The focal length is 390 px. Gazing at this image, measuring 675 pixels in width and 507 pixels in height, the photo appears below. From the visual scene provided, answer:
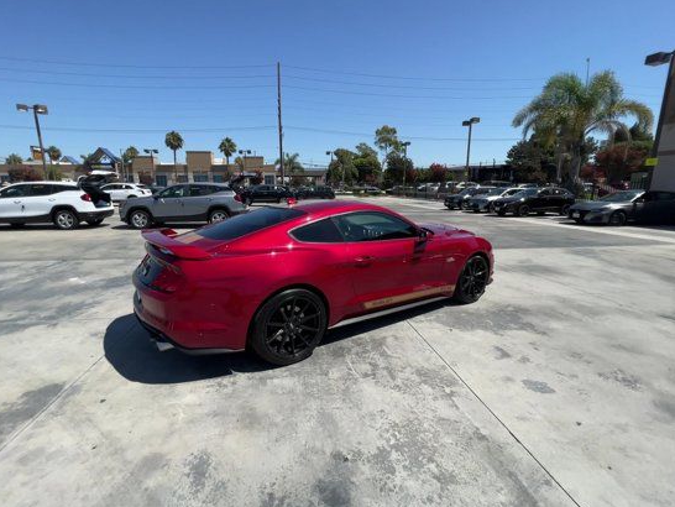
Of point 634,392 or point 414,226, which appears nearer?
point 634,392

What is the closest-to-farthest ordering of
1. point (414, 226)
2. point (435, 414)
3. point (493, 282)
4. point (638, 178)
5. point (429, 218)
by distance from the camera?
point (435, 414) → point (414, 226) → point (493, 282) → point (429, 218) → point (638, 178)

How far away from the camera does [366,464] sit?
2.32 m

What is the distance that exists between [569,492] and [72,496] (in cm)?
270

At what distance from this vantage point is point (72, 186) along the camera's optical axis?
40.3 ft

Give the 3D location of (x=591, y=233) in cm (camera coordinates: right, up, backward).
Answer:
(838, 68, -1308)

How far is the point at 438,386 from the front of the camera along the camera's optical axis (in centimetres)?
318

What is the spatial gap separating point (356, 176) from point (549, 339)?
72549 mm

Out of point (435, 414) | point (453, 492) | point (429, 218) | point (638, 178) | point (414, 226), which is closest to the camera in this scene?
point (453, 492)

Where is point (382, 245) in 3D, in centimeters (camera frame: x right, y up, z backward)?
(46, 8, -402)

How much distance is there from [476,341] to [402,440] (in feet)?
5.99

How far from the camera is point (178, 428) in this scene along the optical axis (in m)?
2.60

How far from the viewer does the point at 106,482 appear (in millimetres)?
2137

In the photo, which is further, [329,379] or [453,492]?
[329,379]

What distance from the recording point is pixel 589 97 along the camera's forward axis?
22493mm

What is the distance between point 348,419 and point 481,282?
327 cm

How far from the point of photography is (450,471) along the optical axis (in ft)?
7.48

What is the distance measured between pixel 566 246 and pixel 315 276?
902 cm

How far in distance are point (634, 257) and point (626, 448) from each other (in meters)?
7.90

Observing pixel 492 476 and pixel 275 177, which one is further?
pixel 275 177

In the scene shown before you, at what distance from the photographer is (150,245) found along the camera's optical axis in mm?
3536

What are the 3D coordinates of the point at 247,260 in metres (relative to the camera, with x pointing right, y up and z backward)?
(-0.74, -0.06, -3.17)

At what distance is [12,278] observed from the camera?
6191 millimetres
